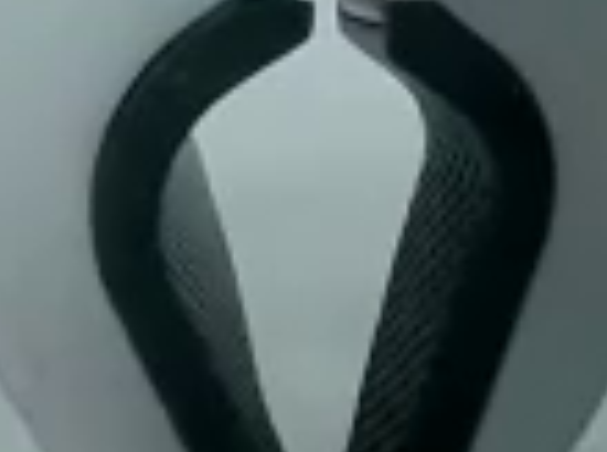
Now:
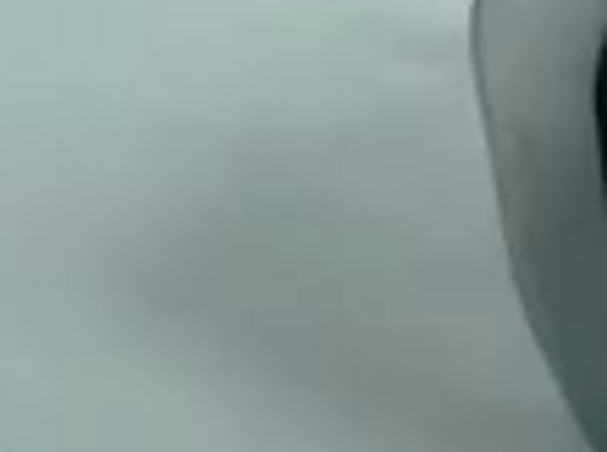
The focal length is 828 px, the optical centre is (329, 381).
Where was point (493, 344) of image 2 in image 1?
hidden
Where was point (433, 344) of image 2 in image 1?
hidden
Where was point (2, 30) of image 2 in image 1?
out of view
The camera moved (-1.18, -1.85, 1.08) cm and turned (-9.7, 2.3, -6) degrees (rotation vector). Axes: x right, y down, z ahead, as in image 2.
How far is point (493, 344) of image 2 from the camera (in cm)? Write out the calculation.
Match in image 1: hidden, so can't triangulate
Depth by eye ≈ 16.9 cm
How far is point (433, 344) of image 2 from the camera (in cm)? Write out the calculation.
Match in image 1: hidden, so can't triangulate
Depth by eye ≈ 16.7 cm
